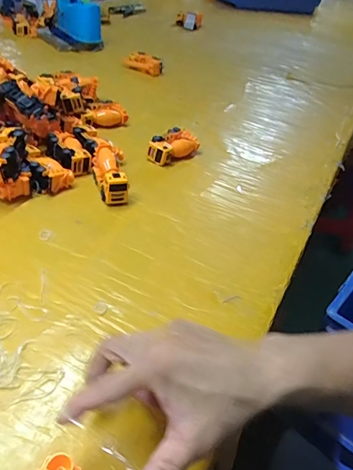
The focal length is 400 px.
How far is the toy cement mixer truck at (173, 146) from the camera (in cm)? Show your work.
Opposite edges: (147, 157), (198, 141)
Actual size ≈ 10.0 cm
Apparent size = √((198 − 147)² + (157 − 141)²) = 53 px
Depth = focal length × actual size / apparent size = 400 × 10.0 / 53 = 75.5 cm
